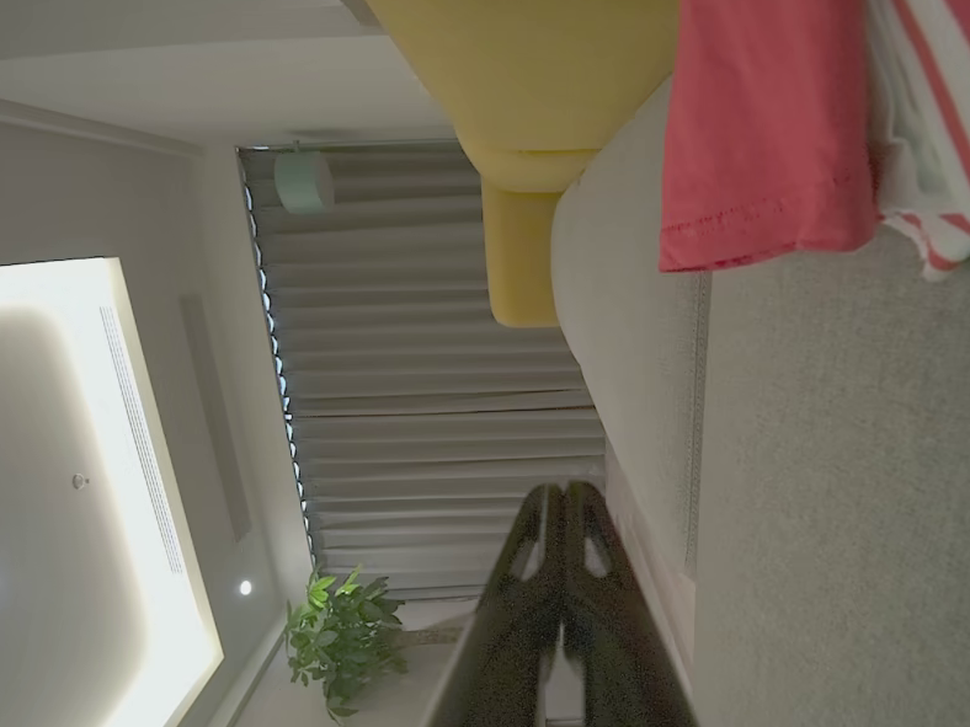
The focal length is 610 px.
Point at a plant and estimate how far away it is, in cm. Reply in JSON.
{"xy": [340, 634], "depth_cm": 333.8}
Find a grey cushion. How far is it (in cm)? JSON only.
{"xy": [630, 310], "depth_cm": 72.4}
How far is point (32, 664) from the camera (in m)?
2.192
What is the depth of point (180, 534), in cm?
299.1
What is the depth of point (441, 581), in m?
4.250
